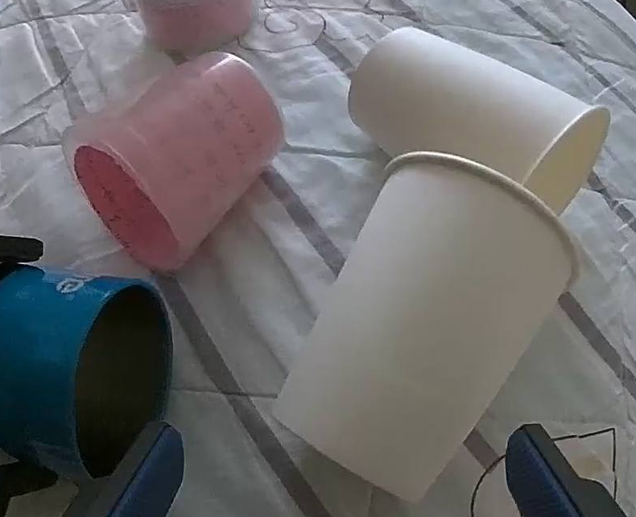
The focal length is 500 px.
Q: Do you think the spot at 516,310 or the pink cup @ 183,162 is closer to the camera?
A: The spot at 516,310
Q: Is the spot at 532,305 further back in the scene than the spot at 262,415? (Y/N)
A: N
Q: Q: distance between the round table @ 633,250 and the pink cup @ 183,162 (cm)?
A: 19.1 cm
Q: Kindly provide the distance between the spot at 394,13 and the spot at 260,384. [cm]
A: 21.6 cm
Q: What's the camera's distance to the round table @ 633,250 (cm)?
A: 19.2 cm
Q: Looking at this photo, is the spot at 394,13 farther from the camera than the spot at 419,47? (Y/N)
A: Y
